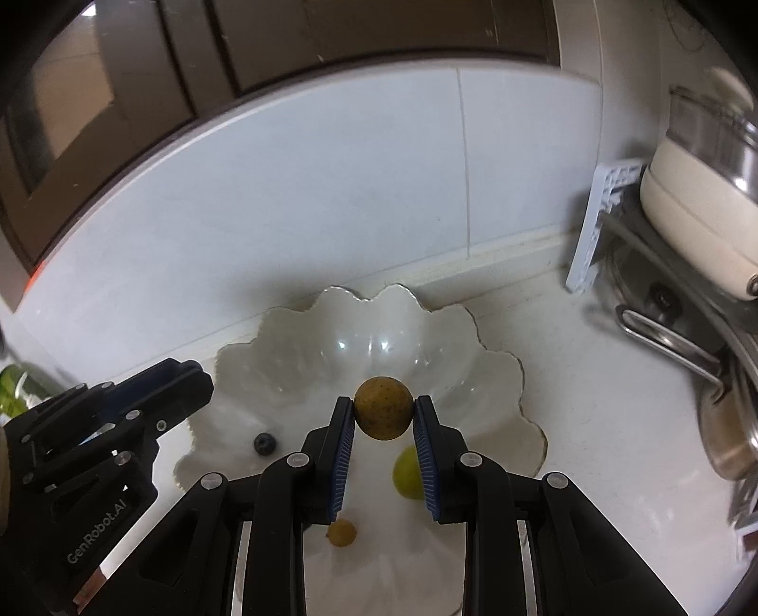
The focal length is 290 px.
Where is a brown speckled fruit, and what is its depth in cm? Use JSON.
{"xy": [383, 401], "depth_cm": 11.3}
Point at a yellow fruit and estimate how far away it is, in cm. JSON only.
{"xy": [406, 473], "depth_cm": 18.0}
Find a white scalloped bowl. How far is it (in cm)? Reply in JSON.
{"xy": [280, 384], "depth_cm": 27.2}
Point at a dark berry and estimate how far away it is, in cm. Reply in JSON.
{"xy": [264, 443], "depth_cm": 23.7}
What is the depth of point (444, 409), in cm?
23.4
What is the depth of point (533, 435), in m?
0.160
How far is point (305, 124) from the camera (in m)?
0.168
